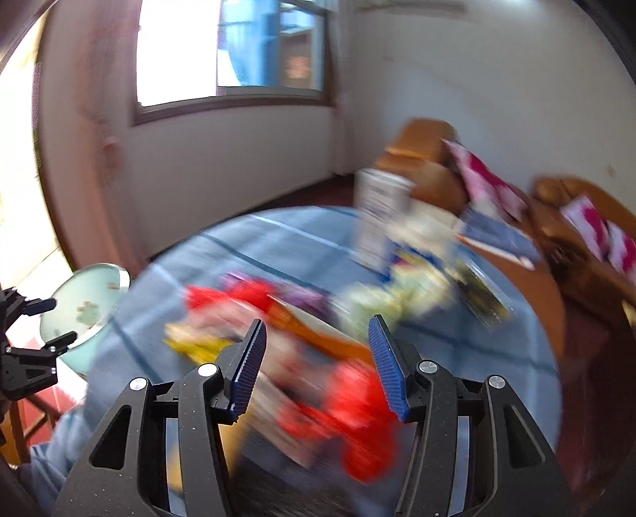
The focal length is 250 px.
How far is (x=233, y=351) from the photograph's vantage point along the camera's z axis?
87 millimetres

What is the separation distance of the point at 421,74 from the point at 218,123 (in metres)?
1.958

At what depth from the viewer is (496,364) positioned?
200 millimetres

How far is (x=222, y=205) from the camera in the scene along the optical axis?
1.558 meters

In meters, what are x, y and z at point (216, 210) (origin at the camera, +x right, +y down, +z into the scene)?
(-0.660, -0.339, 1.535)

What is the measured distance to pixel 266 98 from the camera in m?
1.461

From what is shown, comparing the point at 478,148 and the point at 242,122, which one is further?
the point at 478,148

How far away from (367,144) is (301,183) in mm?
905

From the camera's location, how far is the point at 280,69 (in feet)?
4.874

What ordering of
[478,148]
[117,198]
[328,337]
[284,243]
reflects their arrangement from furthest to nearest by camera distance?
[478,148] → [117,198] → [284,243] → [328,337]

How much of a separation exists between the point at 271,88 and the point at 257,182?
0.769 metres

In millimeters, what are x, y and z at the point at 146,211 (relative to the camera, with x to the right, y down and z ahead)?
(-927, -273, 1100)

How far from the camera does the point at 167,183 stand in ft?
3.790

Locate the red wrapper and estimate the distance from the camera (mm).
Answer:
(350, 418), 135 mm

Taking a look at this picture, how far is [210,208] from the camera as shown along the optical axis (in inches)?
58.54

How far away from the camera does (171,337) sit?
0.665ft

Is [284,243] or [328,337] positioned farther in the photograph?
[284,243]

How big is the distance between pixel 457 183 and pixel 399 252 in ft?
3.400
